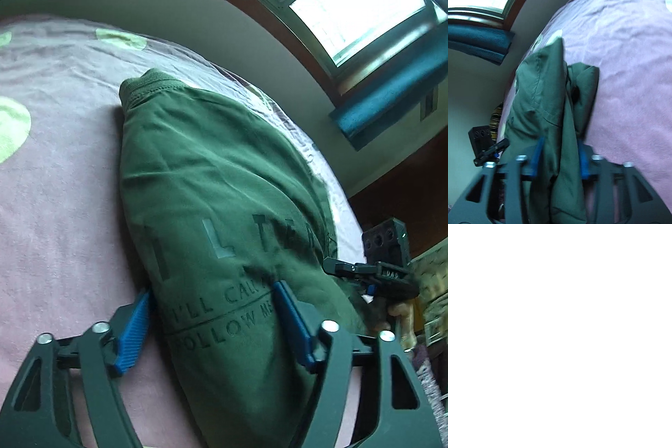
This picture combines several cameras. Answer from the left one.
camera-nearest of the point at [164, 113] and the pink bedsheet at [41, 224] = pink bedsheet at [41, 224]
the dark green T-shirt at [213, 193] observed depth (millimeters) = 108
the point at [117, 399] distance to camera (millimeters) = 40
the point at [180, 301] vs the point at [203, 188] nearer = point at [180, 301]
